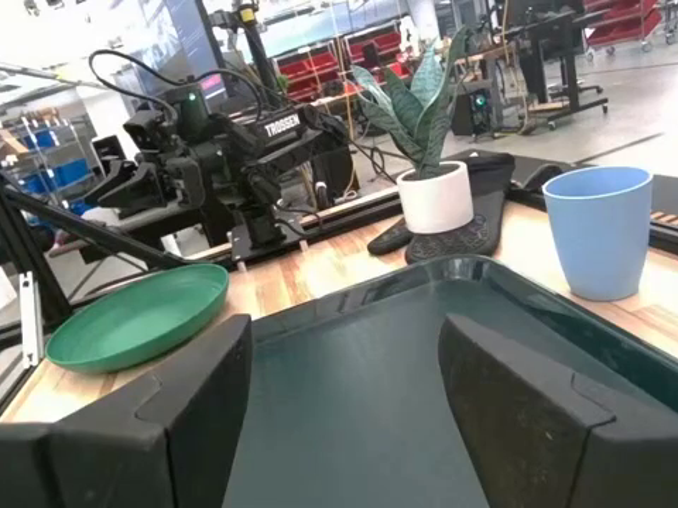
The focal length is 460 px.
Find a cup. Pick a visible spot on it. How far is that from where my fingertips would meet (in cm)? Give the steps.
Where the fingertips would meet: pixel (349, 336), depth ≈ 10.9 cm
Cup: pixel (592, 237), depth ≈ 38.9 cm
Ahead = object depth − fingertip depth = 38.9 − 10.9 = 28.0 cm
Right of the fingertips ≈ 23.6 cm
Down from the fingertips ≈ -3.6 cm
Total distance = √(ahead² + right² + down²) = √(28.0² + 23.6² + (-3.6)²) = 36.8 cm
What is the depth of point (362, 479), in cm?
31.6
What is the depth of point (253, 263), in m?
0.837
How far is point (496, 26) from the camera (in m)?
4.793
